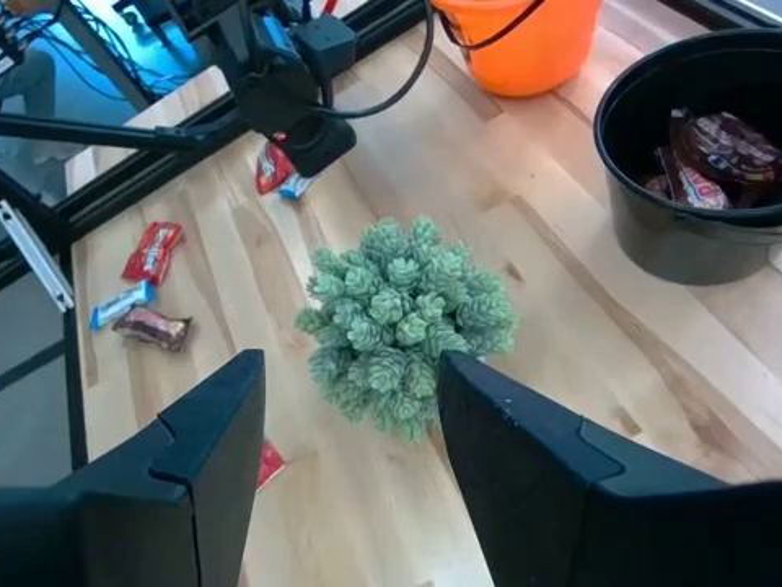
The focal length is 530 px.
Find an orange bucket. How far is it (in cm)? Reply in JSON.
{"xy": [522, 38], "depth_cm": 44.6}
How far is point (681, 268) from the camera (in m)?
0.37
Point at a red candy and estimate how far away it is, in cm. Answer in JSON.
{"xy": [152, 255], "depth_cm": 62.8}
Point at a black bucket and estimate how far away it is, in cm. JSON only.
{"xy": [753, 74], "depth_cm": 35.1}
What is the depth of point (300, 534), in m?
0.41
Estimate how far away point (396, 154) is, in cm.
56.5
